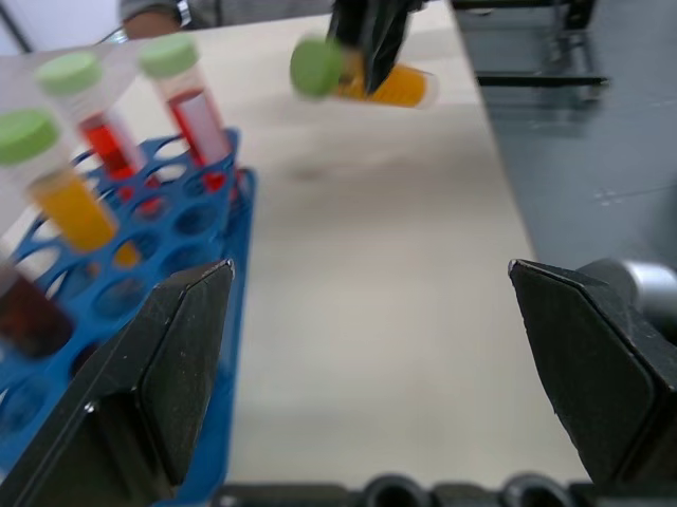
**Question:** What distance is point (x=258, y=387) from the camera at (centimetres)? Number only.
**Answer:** 21.3

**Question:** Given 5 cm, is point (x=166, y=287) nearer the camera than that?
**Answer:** No

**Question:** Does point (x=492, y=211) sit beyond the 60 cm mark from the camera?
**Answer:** No

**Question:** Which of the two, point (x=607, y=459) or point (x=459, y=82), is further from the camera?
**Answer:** point (x=459, y=82)

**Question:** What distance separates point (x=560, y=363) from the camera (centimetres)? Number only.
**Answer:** 8.0

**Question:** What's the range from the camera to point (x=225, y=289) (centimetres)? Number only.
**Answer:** 9.5

